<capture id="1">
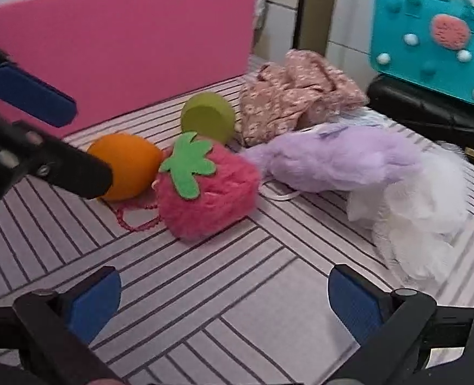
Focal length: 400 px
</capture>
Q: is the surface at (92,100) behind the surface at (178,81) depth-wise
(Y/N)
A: N
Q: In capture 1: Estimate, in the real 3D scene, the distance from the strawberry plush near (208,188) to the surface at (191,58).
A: roughly 17.8 centimetres
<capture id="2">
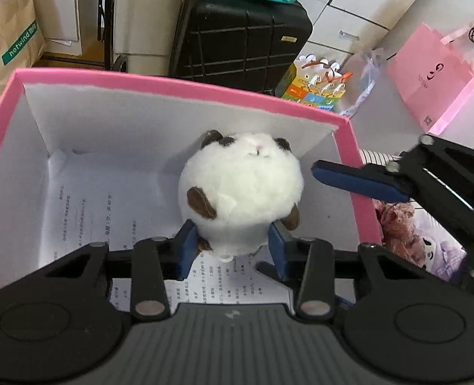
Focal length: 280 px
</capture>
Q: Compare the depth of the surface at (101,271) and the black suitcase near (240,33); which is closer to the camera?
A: the surface at (101,271)
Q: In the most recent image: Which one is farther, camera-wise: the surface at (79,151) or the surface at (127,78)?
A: the surface at (79,151)
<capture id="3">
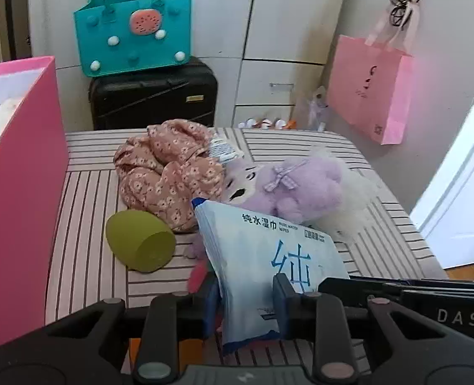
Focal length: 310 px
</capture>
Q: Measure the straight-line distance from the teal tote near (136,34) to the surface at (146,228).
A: roughly 67.0 centimetres
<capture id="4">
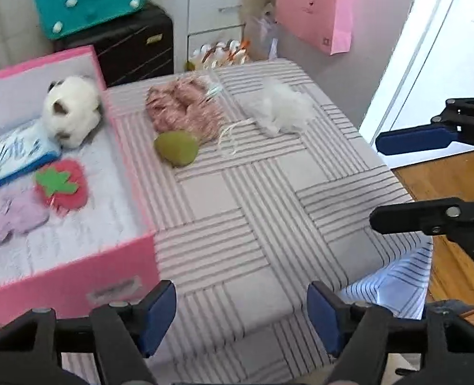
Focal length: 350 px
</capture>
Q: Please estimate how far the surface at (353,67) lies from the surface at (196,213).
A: roughly 84.0 centimetres
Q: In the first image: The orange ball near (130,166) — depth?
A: roughly 22.0 centimetres
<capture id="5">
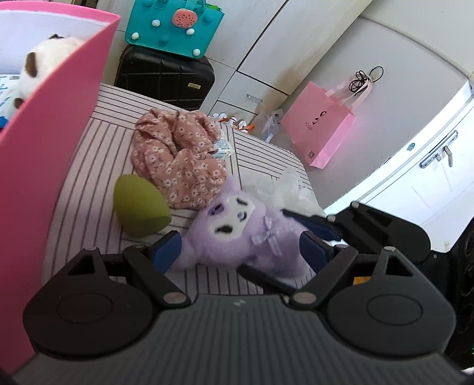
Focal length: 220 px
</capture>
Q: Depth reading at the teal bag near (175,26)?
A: roughly 55.9 centimetres
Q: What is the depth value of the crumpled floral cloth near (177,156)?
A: roughly 17.9 centimetres
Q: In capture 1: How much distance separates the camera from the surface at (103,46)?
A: roughly 26.8 centimetres
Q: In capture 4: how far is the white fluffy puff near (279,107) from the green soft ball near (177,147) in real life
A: roughly 14.3 centimetres
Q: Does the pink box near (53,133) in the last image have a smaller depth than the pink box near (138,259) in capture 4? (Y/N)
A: Y
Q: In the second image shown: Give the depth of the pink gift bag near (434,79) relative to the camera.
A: roughly 68.0 centimetres
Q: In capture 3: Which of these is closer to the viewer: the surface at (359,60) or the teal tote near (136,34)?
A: the teal tote near (136,34)
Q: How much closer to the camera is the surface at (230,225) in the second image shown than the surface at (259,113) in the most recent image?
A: 99.7 centimetres
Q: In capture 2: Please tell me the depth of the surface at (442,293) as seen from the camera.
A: roughly 5.5 centimetres
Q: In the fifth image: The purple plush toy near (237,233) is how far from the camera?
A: roughly 14.1 centimetres
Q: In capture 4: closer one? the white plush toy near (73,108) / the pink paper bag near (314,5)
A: the white plush toy
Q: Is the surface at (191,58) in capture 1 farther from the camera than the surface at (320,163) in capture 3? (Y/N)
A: Y
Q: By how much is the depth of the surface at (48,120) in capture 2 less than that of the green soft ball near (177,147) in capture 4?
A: 25.9 centimetres
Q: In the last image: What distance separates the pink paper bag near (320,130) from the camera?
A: roughly 79.7 centimetres
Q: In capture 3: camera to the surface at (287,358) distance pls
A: roughly 17.6 centimetres
